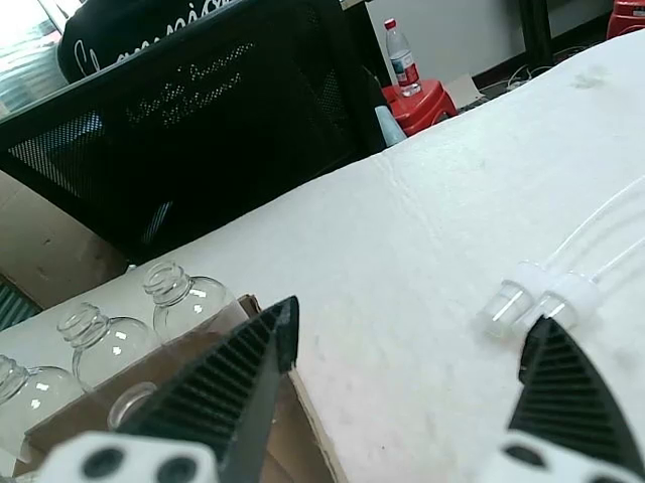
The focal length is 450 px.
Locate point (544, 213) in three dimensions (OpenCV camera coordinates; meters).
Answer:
(0.152, -0.020, 0.325)

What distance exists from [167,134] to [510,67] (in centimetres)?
212.0

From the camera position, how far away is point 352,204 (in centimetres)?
43.9

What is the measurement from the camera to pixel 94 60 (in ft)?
2.599

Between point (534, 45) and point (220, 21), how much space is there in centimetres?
204.8

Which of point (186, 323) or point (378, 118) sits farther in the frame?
point (378, 118)

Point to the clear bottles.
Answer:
[166, 292]

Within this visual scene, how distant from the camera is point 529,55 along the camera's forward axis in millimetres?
2155

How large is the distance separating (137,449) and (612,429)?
0.078 meters

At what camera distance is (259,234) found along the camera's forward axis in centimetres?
46.9

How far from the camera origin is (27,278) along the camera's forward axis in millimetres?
1332

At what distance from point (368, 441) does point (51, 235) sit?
5.052 ft

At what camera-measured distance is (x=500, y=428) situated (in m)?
0.226

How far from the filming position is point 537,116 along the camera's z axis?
0.425 metres

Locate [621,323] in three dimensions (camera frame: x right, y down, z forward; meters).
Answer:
(0.153, 0.043, 0.241)

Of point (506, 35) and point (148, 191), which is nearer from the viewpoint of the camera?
point (148, 191)

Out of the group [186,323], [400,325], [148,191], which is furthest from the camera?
[148,191]

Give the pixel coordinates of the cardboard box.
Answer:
[314,443]

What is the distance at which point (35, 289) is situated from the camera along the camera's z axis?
134.7 cm
